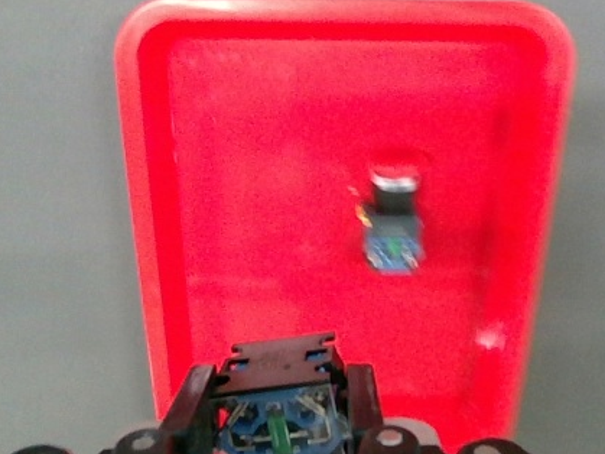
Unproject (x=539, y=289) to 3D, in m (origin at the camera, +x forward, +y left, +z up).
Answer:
(0.402, -0.172, -0.045)

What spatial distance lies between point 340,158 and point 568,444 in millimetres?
307

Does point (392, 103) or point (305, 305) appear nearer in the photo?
point (392, 103)

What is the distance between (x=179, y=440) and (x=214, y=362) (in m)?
0.318

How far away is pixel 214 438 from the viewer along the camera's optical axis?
0.514 ft

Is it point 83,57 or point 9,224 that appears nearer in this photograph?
point 83,57

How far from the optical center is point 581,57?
13.32 inches

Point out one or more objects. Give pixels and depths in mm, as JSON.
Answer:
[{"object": "red-capped button", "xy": [282, 422], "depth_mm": 141}]

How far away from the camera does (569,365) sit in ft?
1.397

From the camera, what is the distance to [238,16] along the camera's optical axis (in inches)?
12.38

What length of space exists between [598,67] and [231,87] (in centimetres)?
23.1

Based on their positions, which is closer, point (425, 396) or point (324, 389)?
point (324, 389)

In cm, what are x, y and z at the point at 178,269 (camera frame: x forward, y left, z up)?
(39.7, 8.7, -3.0)

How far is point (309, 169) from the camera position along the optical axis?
14.67 inches

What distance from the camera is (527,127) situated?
0.340 meters

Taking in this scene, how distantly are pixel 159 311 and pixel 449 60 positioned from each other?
254 mm

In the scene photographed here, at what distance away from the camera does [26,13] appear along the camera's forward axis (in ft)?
1.120

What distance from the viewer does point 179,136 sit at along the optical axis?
36.7cm
